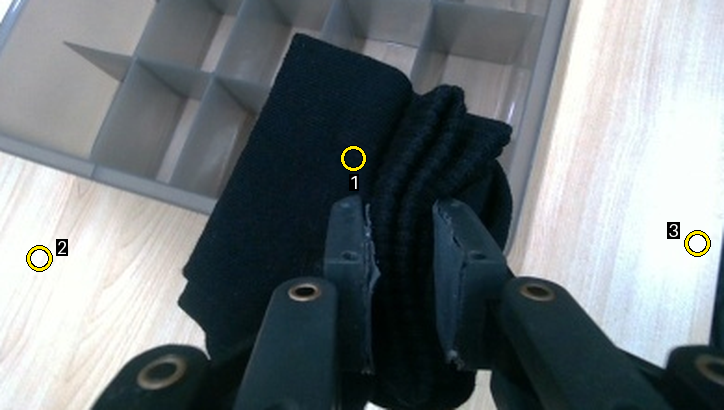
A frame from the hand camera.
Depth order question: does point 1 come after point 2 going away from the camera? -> no
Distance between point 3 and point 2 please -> 43.7 cm
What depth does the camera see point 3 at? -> 23.6 cm
